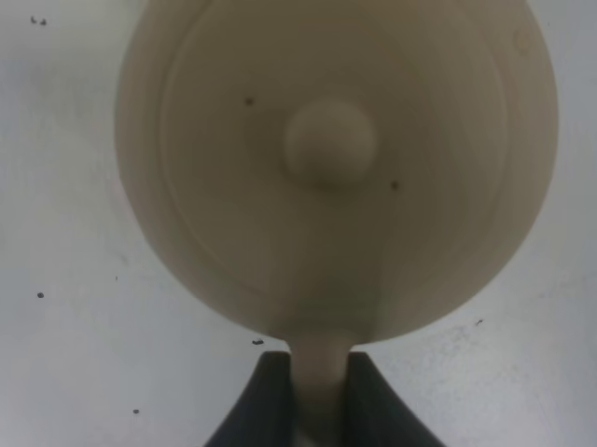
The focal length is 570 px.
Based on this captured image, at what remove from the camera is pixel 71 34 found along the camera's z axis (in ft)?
0.68

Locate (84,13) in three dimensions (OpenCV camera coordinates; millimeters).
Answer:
(-75, -73, 203)

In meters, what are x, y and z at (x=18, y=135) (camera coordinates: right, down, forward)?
(-0.108, -0.033, 0.221)

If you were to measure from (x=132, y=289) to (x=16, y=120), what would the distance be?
8.0 centimetres

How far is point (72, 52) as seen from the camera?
20.8 centimetres

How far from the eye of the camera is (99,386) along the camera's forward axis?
25.7cm

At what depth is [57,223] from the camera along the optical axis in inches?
9.17

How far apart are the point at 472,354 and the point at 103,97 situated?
17.9cm

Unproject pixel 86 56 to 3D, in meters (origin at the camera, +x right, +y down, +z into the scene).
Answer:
(-0.077, -0.060, 0.208)

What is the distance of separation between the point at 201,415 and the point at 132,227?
9.7 cm

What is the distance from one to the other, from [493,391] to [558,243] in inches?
2.80

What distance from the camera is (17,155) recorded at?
224 millimetres

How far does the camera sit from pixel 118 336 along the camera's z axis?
9.83 inches

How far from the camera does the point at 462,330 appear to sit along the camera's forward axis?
23.4cm

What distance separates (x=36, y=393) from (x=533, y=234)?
224 millimetres

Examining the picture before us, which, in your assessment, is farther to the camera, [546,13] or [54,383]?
[54,383]

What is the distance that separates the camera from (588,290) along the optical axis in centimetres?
22.2

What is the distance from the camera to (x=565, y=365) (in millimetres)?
235

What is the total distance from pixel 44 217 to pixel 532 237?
192mm
